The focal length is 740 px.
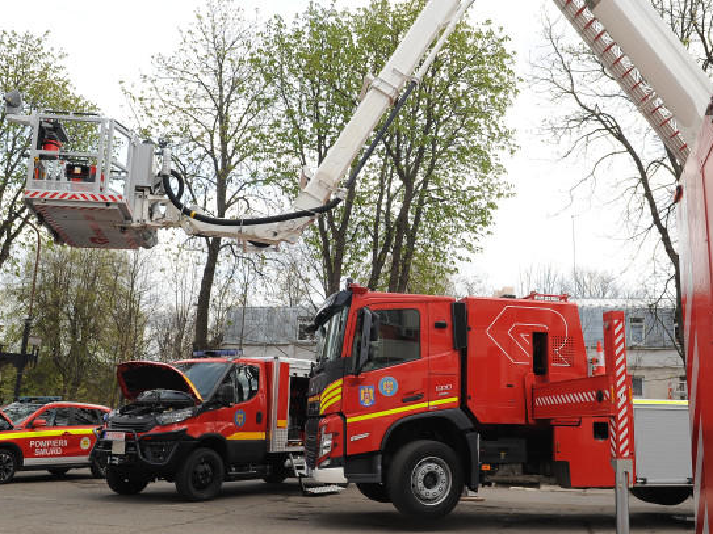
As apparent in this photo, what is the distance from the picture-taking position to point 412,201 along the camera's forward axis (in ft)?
78.1

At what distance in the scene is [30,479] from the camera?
17.0 metres

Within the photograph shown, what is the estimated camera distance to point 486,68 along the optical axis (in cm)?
2261

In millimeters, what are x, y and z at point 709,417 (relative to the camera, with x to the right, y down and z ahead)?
(1356, 580, 2788)

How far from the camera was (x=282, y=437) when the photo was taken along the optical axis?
45.9 feet

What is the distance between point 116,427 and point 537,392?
7.01 meters

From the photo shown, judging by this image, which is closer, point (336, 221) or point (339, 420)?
point (339, 420)

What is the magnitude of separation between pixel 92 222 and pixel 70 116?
4.60ft

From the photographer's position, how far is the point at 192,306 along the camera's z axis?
4430 cm

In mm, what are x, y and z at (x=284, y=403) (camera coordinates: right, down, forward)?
(-1330, 2534, 13985)

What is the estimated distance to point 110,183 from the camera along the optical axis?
9.20 metres

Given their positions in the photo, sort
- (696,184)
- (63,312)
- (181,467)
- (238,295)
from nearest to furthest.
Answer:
(696,184) → (181,467) → (238,295) → (63,312)

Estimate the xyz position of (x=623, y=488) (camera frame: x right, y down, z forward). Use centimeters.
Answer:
(286, 238, 787)

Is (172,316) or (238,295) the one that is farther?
(172,316)

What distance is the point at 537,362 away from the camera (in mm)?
10461

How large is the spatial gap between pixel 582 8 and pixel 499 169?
14.7 m

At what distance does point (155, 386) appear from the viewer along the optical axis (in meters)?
13.1

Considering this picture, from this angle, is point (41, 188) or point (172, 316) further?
point (172, 316)

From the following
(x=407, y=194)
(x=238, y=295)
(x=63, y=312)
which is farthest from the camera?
(x=63, y=312)

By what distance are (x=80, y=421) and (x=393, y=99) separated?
11087mm

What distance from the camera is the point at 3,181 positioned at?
1073 inches

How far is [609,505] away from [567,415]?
5.75 m

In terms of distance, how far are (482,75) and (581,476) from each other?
15.4 meters
